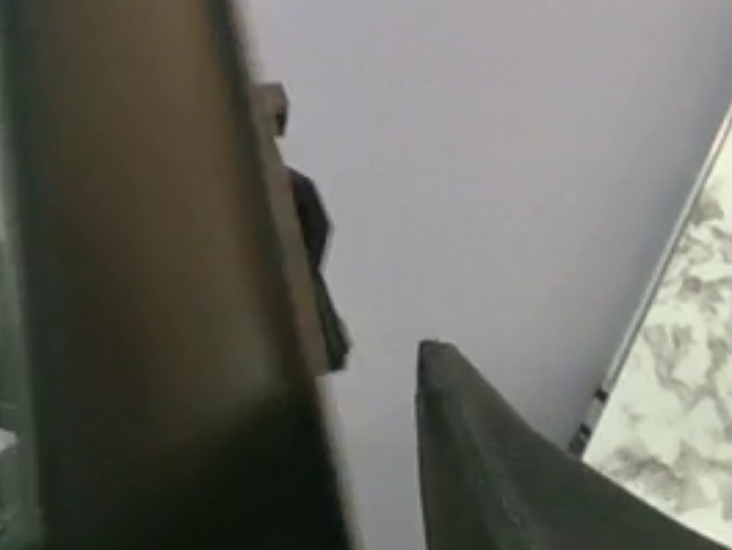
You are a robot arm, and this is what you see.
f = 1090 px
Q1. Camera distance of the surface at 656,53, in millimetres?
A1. 806

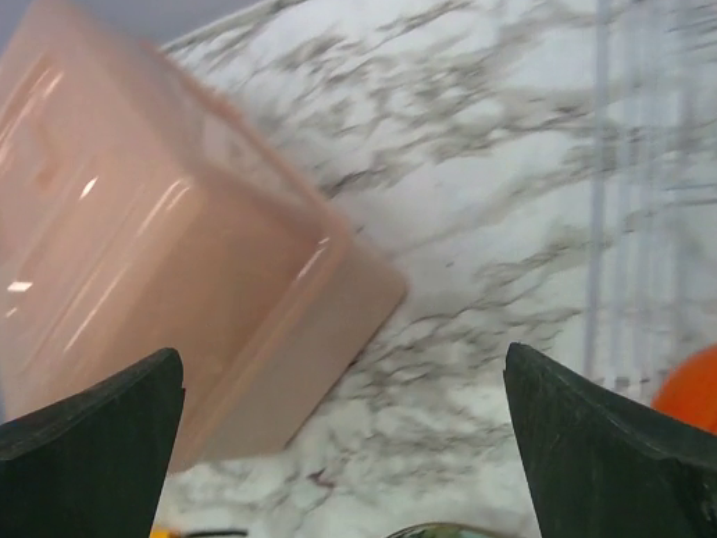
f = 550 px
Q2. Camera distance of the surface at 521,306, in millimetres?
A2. 370

